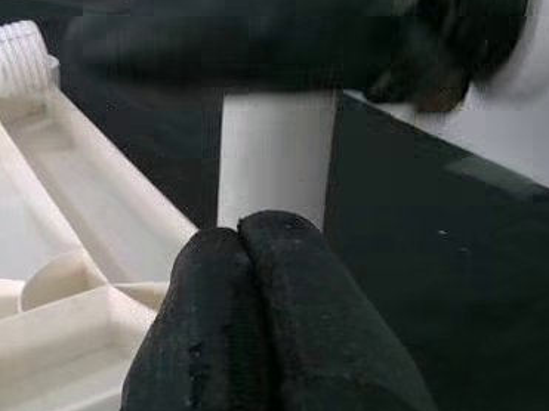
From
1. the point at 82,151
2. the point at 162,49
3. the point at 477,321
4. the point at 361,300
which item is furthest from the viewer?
the point at 82,151

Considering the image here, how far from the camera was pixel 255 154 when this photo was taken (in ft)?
0.60

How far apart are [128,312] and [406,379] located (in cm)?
16.9

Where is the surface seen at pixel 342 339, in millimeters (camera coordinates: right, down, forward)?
(7, 14, 66)

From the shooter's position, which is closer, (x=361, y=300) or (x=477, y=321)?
(x=361, y=300)

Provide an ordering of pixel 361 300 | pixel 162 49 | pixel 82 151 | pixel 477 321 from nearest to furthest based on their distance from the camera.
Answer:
pixel 361 300 → pixel 162 49 → pixel 477 321 → pixel 82 151

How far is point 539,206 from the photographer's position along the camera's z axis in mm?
372

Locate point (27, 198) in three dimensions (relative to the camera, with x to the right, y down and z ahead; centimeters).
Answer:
(-13.3, -0.3, 31.6)

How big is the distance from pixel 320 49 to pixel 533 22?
0.05 m

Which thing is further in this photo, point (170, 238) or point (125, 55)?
point (170, 238)

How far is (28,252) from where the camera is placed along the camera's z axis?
28.5 cm

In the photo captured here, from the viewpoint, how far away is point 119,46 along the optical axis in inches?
5.37

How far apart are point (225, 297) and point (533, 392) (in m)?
0.21

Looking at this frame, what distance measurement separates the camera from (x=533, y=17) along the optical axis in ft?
0.50

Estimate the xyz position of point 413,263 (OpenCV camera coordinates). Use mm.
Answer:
(67, 29, 306)

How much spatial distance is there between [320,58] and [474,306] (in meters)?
0.18

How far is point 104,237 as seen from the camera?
0.30m

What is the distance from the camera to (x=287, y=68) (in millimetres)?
146

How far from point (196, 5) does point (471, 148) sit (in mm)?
349

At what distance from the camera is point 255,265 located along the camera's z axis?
8.0 centimetres

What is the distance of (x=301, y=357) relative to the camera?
0.07 meters

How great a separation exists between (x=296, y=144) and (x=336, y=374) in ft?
0.40

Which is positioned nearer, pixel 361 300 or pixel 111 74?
pixel 361 300
